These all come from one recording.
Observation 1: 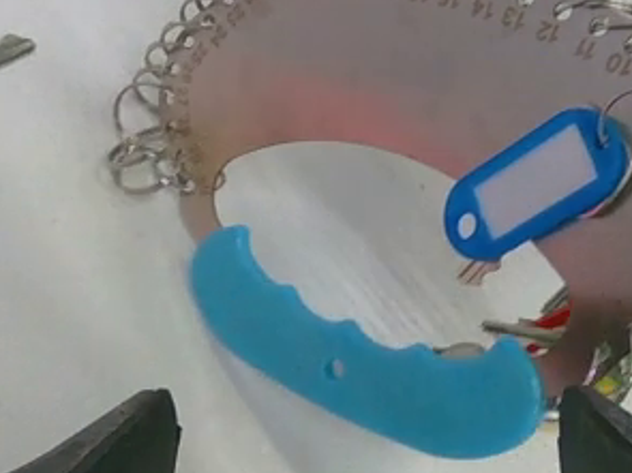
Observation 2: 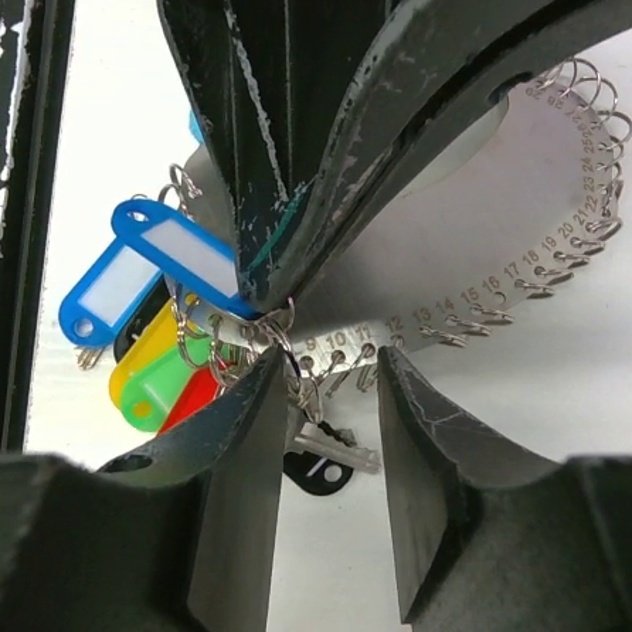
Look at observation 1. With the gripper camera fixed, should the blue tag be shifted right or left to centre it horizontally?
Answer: Left
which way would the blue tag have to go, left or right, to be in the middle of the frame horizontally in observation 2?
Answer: Right
